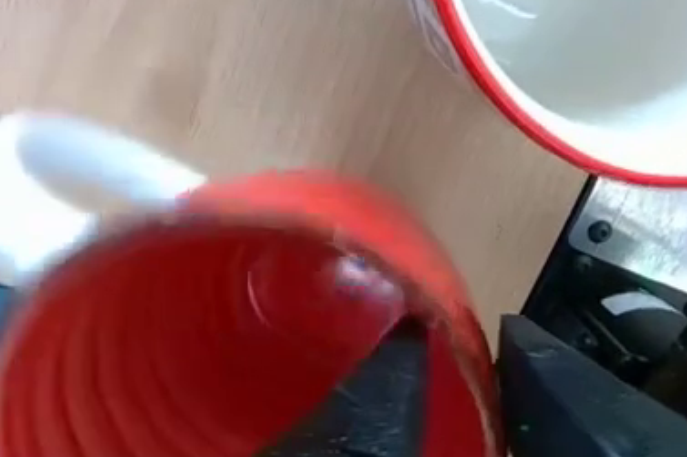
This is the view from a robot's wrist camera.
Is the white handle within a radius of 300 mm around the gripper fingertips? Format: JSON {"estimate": true}
